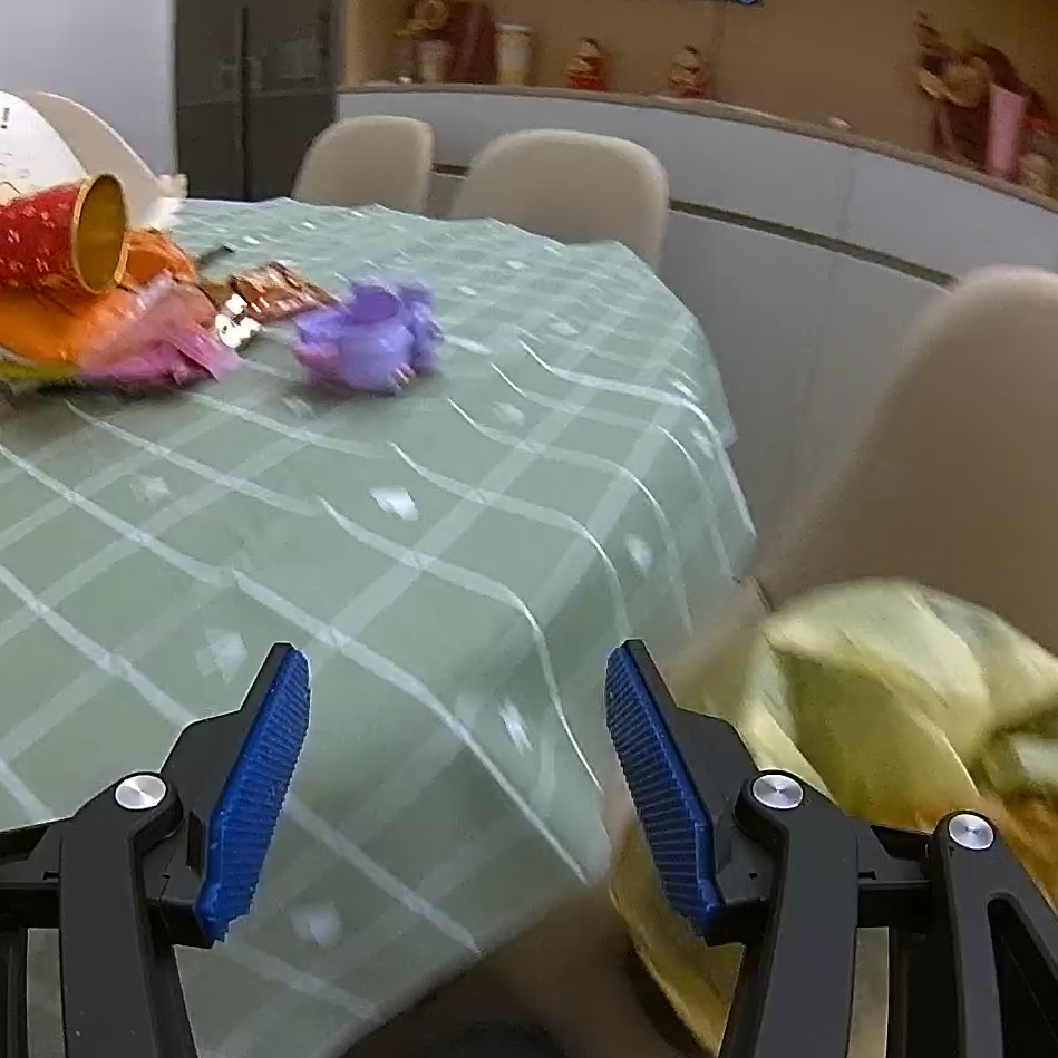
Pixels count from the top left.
Is the breadth of the purple plastic cup-like container smaller than 6 cm?
no

What's the distance between the orange foil packet @ (66, 319) and the beige chair @ (1047, 453)?
~68.3 cm

please estimate depth for the crumpled yellow-green wrapper
~25.7 cm

Estimate depth: the orange foil packet.
~31.5 cm

Identify whichever of the purple plastic cup-like container and the beige chair lies farther from the camera.
the beige chair

